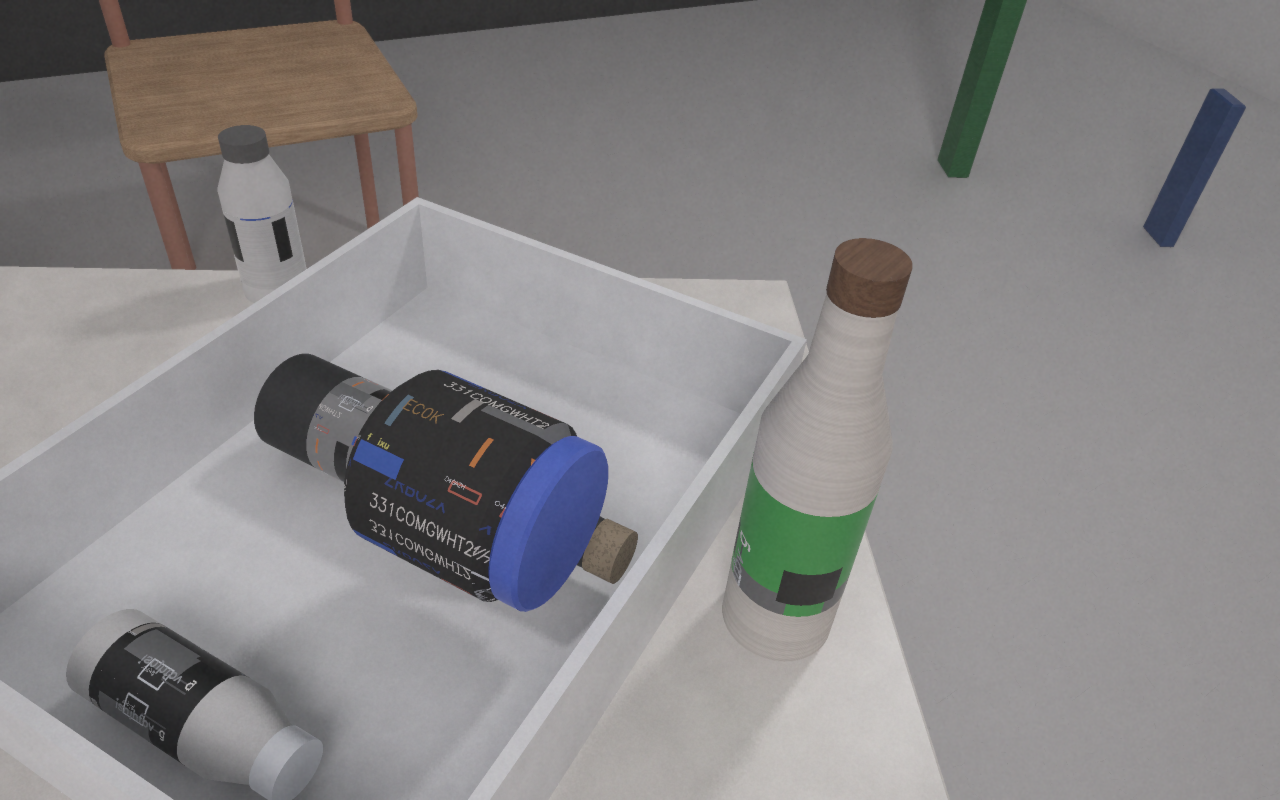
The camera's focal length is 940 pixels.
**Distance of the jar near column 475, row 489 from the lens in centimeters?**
39.7 centimeters

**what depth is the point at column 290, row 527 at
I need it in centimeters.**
53.5 centimeters

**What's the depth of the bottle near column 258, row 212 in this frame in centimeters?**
64.1 centimeters

